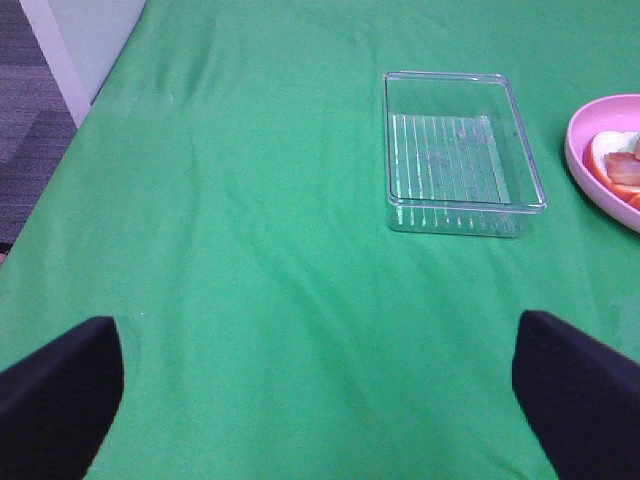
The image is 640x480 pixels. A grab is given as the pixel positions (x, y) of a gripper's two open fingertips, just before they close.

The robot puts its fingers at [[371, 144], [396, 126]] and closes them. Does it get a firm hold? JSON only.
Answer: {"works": false, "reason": "off_balance"}

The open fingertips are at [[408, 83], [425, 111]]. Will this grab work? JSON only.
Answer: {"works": true}

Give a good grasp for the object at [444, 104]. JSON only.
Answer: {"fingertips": [[483, 140], [536, 146]]}

